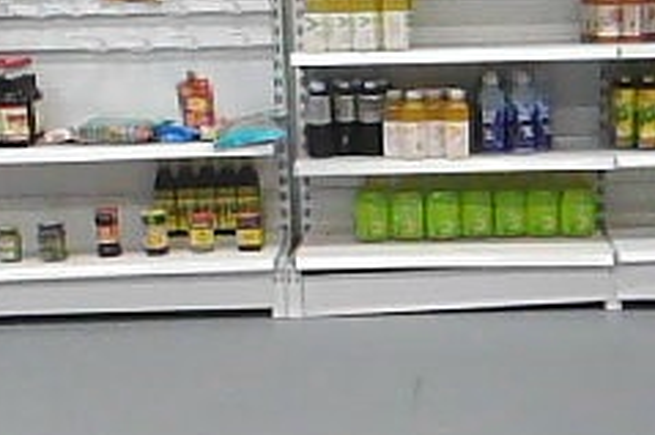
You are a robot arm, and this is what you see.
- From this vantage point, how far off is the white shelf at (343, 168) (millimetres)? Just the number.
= 3728
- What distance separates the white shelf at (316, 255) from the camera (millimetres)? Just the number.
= 3764
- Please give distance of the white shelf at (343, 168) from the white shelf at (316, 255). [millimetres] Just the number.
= 256
